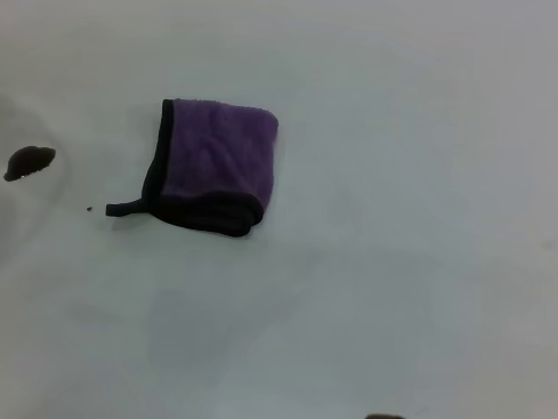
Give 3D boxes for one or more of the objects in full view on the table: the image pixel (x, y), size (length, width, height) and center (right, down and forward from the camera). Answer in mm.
- purple cloth: [211, 167]; [126, 123, 24]; [-65, -38, 592] mm

